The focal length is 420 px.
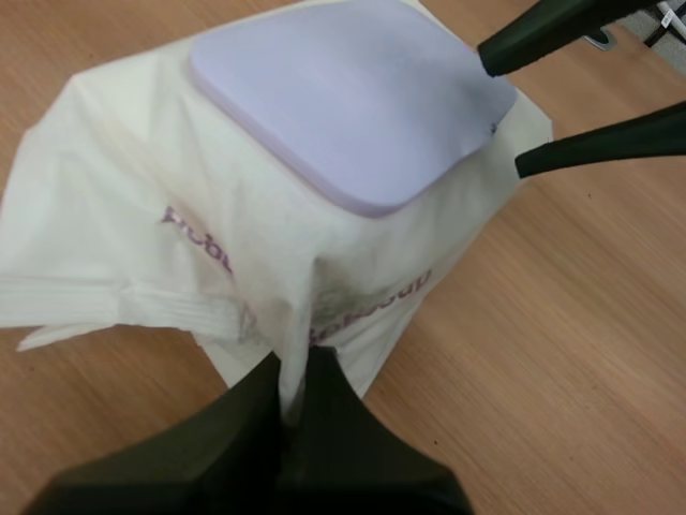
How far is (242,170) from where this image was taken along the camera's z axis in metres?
0.099

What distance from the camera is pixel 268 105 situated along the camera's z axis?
104mm

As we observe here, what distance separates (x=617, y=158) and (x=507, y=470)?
123mm

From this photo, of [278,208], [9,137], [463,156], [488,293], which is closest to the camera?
[278,208]

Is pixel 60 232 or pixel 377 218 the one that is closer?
pixel 377 218

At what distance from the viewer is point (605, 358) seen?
0.706 feet

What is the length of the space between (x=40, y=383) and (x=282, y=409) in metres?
0.080

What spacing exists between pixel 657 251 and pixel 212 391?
12.01 inches

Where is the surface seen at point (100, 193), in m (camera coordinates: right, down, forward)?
(-0.070, -0.018, 0.116)

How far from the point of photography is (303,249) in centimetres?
9.5

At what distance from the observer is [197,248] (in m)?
0.120

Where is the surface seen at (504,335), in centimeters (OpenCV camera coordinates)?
(7.3, 3.7, 19.7)

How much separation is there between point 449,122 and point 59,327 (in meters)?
0.137

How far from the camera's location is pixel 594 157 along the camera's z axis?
112 millimetres

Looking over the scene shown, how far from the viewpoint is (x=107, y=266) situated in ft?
0.412

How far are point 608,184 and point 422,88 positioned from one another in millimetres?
248

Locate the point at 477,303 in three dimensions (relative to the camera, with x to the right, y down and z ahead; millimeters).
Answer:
(61, 22, 201)

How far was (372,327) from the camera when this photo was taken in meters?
0.132

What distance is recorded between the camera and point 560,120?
33.4 centimetres

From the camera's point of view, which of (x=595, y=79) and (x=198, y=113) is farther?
(x=595, y=79)

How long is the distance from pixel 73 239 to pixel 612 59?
1.788 ft

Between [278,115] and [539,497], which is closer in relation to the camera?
[278,115]

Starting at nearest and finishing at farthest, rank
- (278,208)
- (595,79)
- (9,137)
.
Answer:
(278,208) < (9,137) < (595,79)
